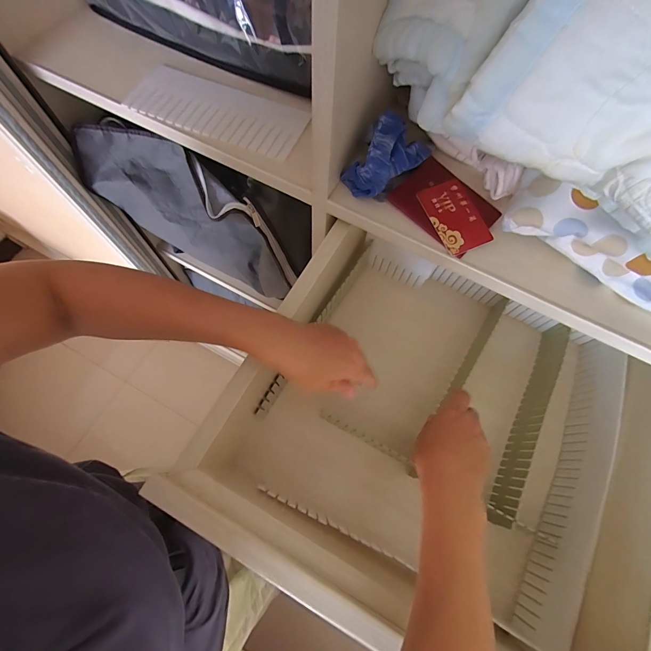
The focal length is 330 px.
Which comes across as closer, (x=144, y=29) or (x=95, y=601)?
(x=95, y=601)

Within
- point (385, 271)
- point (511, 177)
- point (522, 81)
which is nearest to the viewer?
point (522, 81)

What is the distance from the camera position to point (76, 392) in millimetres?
1295

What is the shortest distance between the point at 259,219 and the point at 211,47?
0.750 feet

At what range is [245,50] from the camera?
40.7 cm

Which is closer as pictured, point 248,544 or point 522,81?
point 522,81

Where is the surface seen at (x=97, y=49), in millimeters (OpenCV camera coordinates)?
(-354, -429, 512)

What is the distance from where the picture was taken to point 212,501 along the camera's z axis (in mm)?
306

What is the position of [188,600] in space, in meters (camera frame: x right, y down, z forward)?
(-0.148, 0.299, 0.359)

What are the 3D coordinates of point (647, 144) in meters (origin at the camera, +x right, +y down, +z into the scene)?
(0.198, -0.111, 0.203)

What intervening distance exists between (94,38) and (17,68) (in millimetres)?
128

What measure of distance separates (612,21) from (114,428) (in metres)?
1.607

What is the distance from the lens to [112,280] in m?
0.291

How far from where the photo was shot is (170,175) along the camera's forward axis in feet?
1.910

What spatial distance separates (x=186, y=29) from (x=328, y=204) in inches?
11.93

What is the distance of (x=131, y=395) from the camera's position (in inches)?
52.50

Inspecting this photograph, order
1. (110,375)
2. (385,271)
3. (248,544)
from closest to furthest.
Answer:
(248,544) → (385,271) → (110,375)

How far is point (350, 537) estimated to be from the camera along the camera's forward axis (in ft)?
1.168

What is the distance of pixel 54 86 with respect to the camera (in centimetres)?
45.1

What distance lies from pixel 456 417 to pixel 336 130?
1.014ft

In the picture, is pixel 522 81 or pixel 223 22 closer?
pixel 522 81

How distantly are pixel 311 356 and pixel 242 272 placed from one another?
1.279 feet

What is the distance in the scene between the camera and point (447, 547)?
24.4cm
